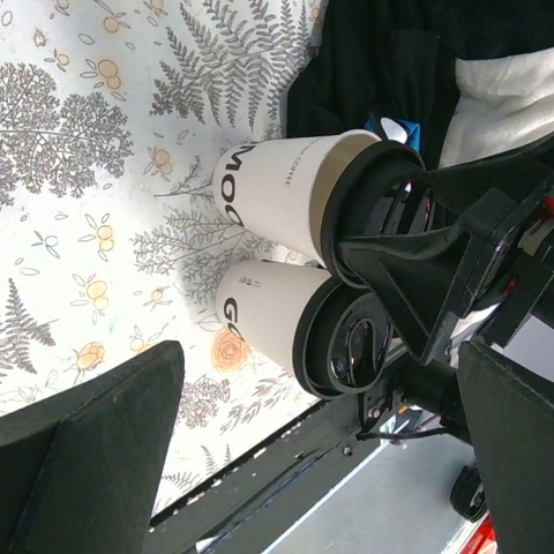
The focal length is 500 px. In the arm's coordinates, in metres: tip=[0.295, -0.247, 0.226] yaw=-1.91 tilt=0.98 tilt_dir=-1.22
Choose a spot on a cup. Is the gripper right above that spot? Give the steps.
Cup: pixel (308, 320)
Going straight down, the gripper lands at: (44, 236)
Offset right in the picture ≈ 0.102 m
Offset up in the picture ≈ -0.053 m
Picture right, in the arm's axes = (cos(yaw), sin(yaw)) = (cos(-1.91), sin(-1.91)) = (-0.333, -0.943)
Picture up, in the arm's axes = (-sin(yaw), cos(yaw)) = (0.943, -0.333)
Move = offset right × picture right + offset up × picture up = 0.102 × (-0.333, -0.943) + (-0.053) × (0.943, -0.333) = (-0.084, -0.079) m
Target = tip + move = (0.295, -0.247) + (-0.084, -0.079) = (0.211, -0.326) m
Length of the move = √((-0.084)² + (-0.079)²) = 0.115 m
Lined up (within 0.02 m)? 0.115 ≥ 0.02, so no
